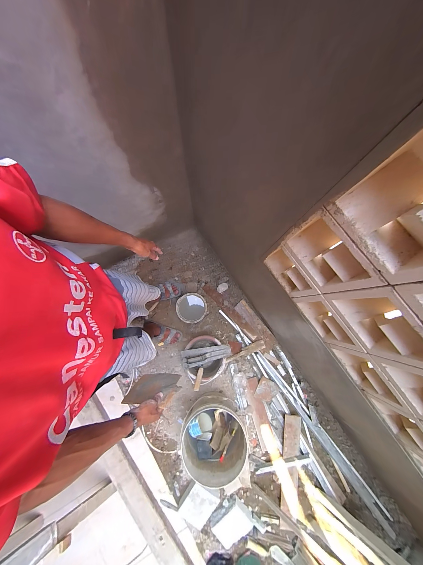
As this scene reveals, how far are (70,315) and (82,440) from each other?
0.993 feet

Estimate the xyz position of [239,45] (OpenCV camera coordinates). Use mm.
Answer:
(52, -429, 340)

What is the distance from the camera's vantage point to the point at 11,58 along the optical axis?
0.357 meters

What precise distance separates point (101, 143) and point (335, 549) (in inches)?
78.64

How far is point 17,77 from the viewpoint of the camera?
1.249 ft

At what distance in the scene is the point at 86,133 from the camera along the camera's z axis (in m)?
0.520

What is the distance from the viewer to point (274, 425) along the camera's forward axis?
3.709 feet

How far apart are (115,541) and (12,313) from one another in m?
1.685

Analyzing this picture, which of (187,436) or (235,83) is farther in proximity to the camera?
(187,436)

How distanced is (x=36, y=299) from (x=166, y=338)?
1054mm

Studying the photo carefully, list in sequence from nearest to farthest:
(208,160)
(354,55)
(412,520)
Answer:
(354,55) < (208,160) < (412,520)

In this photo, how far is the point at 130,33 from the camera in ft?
1.216

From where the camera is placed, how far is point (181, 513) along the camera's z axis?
1.034m

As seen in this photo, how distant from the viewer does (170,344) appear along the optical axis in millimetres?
1213

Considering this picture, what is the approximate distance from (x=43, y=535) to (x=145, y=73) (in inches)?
57.58

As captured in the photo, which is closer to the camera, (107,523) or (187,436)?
(187,436)

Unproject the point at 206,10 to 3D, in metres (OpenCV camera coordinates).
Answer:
(-0.007, -0.416, 0.287)

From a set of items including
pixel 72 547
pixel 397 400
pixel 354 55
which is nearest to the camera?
pixel 354 55

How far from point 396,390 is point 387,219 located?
18.67 inches

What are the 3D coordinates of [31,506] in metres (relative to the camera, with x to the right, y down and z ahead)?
(-0.276, 0.343, 0.286)

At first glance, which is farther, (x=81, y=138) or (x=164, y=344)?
(x=164, y=344)

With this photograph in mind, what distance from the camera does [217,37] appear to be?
330mm

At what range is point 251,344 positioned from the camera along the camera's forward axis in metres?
1.203
